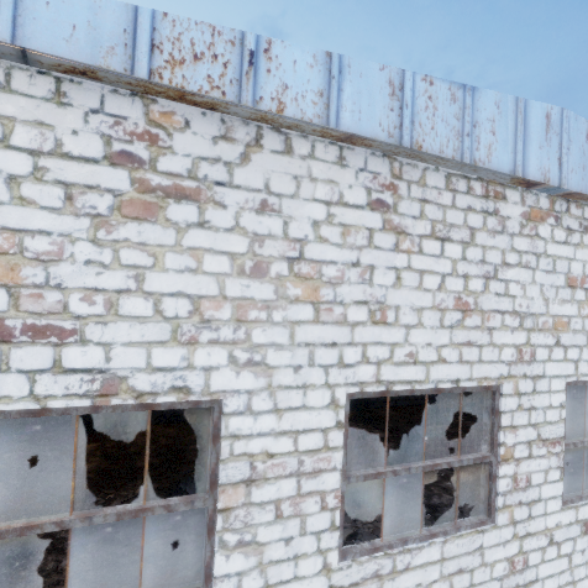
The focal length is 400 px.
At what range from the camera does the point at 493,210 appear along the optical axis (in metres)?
6.30

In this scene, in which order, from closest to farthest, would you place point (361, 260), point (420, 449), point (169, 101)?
1. point (169, 101)
2. point (361, 260)
3. point (420, 449)

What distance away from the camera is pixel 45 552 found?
20.1ft

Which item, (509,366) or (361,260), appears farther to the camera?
(509,366)

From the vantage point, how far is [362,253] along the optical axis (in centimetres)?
514

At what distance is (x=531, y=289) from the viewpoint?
674 centimetres

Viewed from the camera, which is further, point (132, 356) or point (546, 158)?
point (546, 158)

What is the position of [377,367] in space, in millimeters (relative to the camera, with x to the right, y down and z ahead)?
(1058, 948, 5266)

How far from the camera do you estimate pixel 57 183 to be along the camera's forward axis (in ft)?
11.4

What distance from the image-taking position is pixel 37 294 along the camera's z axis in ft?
11.2

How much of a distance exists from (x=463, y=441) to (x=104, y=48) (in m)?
14.4

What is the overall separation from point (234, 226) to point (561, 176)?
5.44 metres

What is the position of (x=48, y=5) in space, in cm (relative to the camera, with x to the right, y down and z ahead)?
(-210, -247, 318)

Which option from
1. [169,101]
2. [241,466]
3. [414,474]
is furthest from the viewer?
[414,474]

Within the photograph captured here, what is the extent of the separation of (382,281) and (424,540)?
3.68 m

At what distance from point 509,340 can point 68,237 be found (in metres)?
6.32

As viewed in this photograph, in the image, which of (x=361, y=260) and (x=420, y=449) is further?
(x=420, y=449)

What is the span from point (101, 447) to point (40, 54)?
10.2 meters

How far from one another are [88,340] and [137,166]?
1.78 m

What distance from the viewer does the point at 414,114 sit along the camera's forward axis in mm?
5140

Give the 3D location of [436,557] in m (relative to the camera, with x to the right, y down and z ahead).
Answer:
(1.97, 3.68, 5.78)

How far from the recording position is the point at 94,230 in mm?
3630

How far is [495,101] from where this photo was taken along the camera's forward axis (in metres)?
5.86
